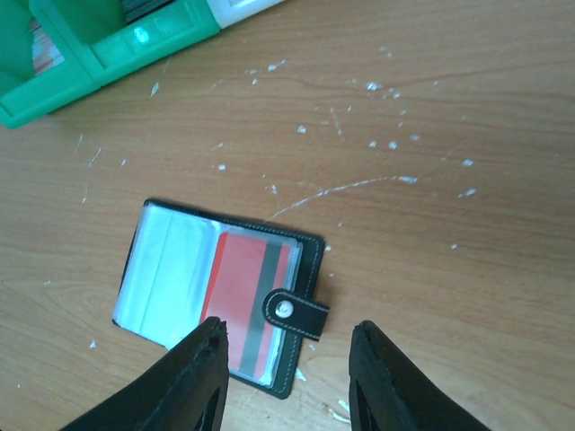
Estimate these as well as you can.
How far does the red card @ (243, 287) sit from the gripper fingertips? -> 5.6 inches
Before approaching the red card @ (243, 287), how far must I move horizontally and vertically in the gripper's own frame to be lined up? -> left by 1.3 inches, then down by 3.1 inches
